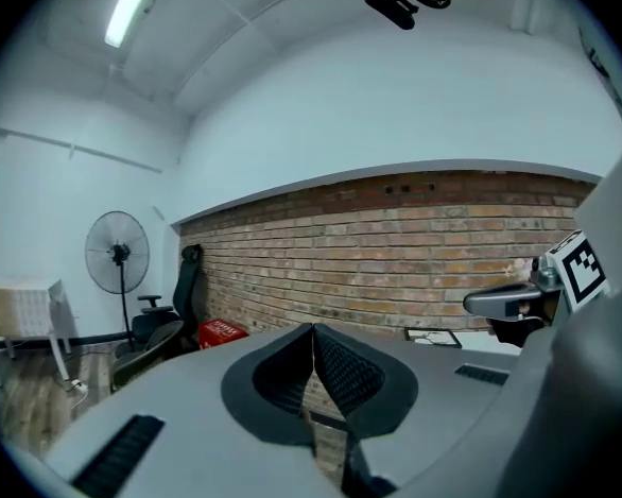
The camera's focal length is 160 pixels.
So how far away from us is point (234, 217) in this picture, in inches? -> 45.5
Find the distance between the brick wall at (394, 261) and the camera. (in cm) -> 64.0
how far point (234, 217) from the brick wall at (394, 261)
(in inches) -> 44.3
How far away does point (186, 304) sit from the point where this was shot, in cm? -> 111.2
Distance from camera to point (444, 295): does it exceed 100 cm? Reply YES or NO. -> NO.
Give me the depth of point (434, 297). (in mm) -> 550
